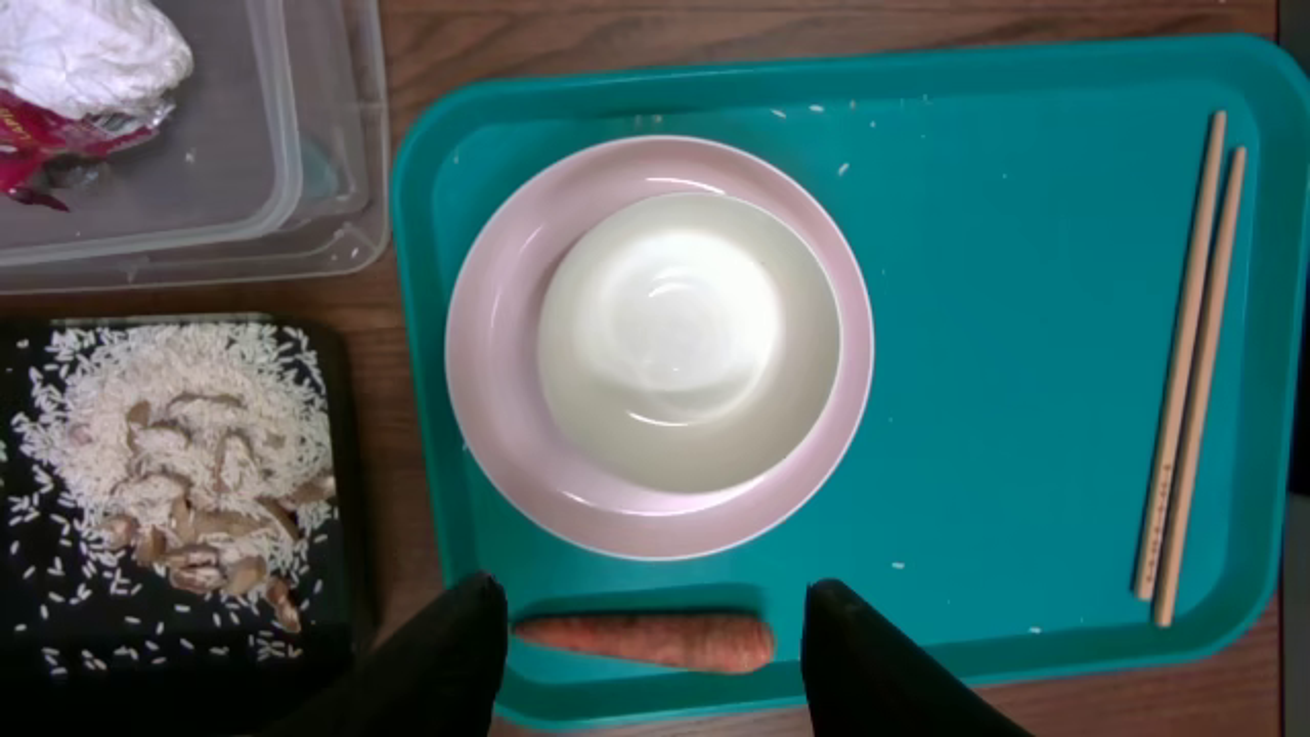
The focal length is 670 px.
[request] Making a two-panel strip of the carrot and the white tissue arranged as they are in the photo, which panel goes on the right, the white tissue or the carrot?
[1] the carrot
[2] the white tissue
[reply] [1]
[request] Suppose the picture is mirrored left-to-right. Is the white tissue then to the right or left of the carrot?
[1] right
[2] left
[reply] [1]
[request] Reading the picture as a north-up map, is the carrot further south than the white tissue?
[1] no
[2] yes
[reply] [2]
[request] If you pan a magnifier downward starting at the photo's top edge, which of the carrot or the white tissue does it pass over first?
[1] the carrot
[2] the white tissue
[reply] [2]
